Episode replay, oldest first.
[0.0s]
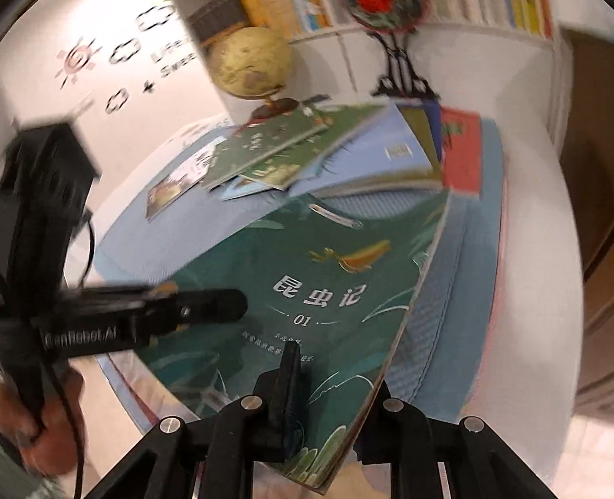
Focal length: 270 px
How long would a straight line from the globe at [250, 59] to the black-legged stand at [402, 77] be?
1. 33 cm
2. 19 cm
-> 1
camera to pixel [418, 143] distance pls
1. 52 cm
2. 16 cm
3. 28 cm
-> 3
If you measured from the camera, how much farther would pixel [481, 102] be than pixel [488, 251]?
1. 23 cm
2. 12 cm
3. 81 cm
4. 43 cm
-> 1
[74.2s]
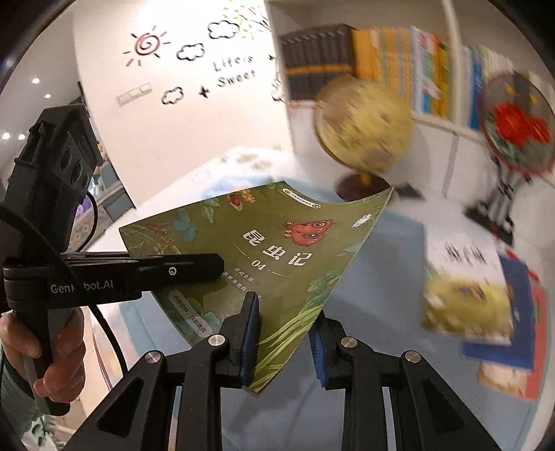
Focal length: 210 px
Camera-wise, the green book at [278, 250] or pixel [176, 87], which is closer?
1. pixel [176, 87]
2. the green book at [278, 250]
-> 2
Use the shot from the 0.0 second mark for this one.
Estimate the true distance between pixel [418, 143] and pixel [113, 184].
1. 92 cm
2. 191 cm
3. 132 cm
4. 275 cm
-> 2
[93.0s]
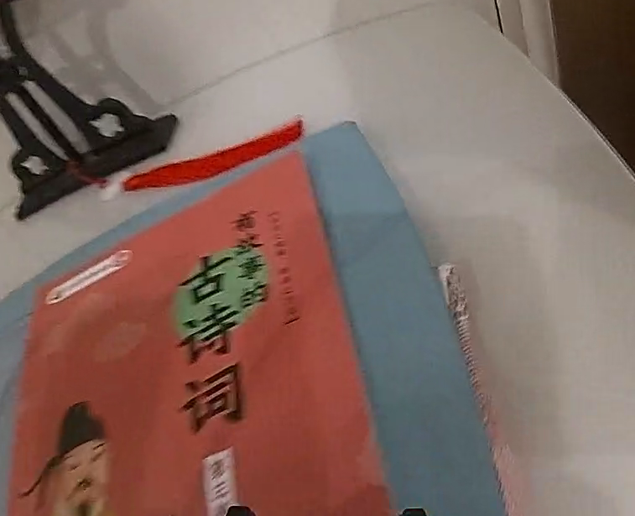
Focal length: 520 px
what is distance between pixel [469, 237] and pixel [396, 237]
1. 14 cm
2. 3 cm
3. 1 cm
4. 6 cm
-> 2
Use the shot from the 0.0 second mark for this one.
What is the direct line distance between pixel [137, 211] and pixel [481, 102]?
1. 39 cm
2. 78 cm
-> 2
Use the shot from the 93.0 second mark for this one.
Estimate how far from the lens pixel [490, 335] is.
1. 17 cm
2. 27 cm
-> 1
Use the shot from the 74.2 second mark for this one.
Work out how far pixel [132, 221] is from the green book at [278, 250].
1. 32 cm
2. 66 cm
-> 2
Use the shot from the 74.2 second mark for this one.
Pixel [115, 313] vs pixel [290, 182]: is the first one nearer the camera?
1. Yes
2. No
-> 1
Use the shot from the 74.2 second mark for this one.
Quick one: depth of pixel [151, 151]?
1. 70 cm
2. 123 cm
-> 2
